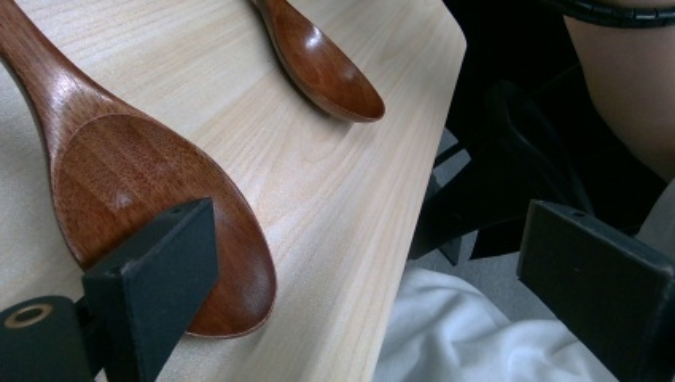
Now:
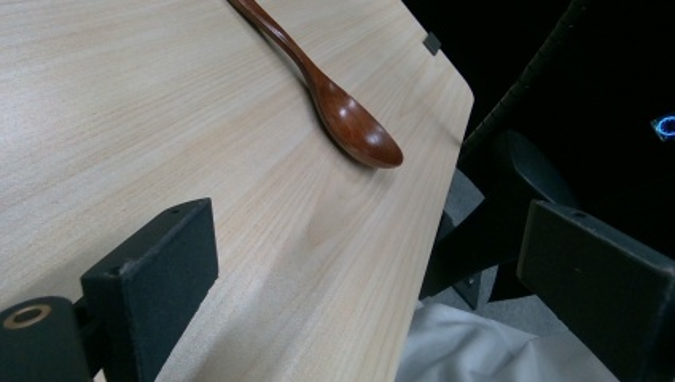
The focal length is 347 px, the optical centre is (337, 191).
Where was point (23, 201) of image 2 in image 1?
out of view
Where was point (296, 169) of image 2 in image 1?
[244, 123]
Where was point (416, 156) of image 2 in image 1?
[399, 110]
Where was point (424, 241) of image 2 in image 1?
[408, 211]
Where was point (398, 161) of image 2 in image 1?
[378, 114]
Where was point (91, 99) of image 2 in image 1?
out of view
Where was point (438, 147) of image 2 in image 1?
[426, 100]
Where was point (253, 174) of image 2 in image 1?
[179, 129]
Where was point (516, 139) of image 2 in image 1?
[512, 91]
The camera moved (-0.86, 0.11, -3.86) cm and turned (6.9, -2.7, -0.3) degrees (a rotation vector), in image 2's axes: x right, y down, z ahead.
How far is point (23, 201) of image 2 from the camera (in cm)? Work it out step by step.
Match in image 1: out of view, so can't triangulate
Depth by eye: about 9.8 cm
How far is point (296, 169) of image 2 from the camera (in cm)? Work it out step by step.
Match in image 1: (244, 123)
Lens distortion: small
Corrected for the turn = (244, 123) rotated by (-6.9, 2.7, 0.3) degrees = (263, 166)
Parallax in x = 263 - 296 = -33 px
Pixels from centre = 263 - 337 = -74 px
Depth = (focal length * move right - pixels from centre * move ahead) / parallax = (347 * (-0.86) - (-74) * (-3.86)) / (-33) = (-298.42 - 285.64) / (-33) = -584.06 / (-33) = 17.7 cm
